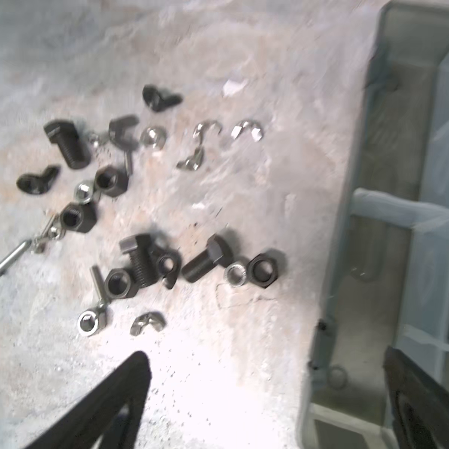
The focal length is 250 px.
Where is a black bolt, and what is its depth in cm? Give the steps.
Pixel: (61, 131)
Opposite edges: (55, 120), (79, 168)
Apparent size = sqrt((79 - 55)**2 + (168 - 120)**2) = 54 px
Real size ~ 4.8 cm
Depth = focal length * real size / apparent size = 250 * 4.8 / 54 = 22.2 cm
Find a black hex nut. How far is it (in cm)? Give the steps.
Pixel: (78, 216)
Opposite edges: (59, 217), (96, 218)
Apparent size = sqrt((96 - 59)**2 + (218 - 217)**2) = 37 px
Real size ~ 3.3 cm
Depth = focal length * real size / apparent size = 250 * 3.3 / 37 = 22.3 cm
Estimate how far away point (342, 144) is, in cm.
22.9
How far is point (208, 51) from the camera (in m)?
0.257
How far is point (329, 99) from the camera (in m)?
0.239
